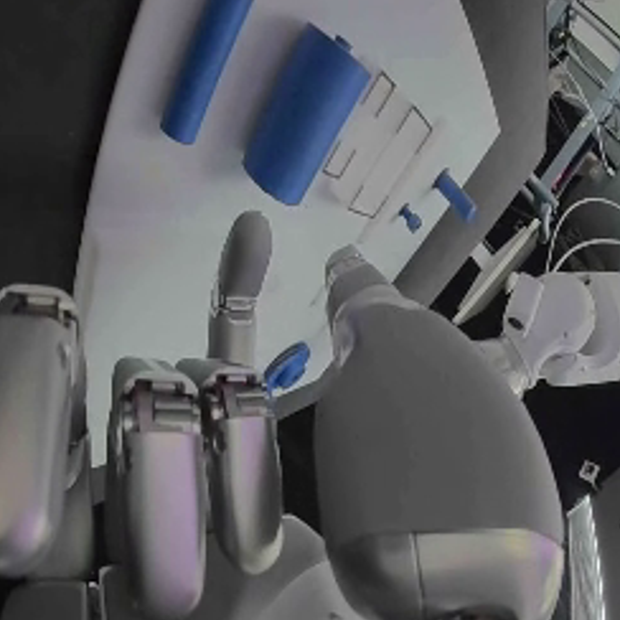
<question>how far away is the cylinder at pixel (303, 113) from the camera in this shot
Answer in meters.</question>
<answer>Along the camera's viewing axis, the cylinder at pixel (303, 113) is 0.126 m out.</answer>
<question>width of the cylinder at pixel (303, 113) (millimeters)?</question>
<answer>Width-wise, the cylinder at pixel (303, 113) comes in at 33 mm.</answer>
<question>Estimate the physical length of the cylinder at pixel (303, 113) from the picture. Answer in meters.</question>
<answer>The estimate for the length of the cylinder at pixel (303, 113) is 0.059 m.</answer>
